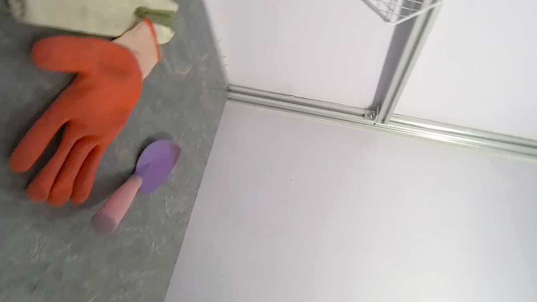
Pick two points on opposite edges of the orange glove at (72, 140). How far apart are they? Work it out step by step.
Actual span ~ 15.3 cm
Edges: (60, 204), (93, 37)
Span in pixels = sqrt((93 - 60)**2 + (204 - 37)**2) = 170 px
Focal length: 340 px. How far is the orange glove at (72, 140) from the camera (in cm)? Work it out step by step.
Distance = focal length * actual span / span in pixels = 340 * 15.3 / 170 = 30.6 cm
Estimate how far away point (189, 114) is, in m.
0.616
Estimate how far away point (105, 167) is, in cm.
40.2
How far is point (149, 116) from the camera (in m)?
0.480
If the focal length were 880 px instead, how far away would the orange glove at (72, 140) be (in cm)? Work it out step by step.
Distance = focal length * actual span / span in pixels = 880 * 15.3 / 170 = 79.2 cm
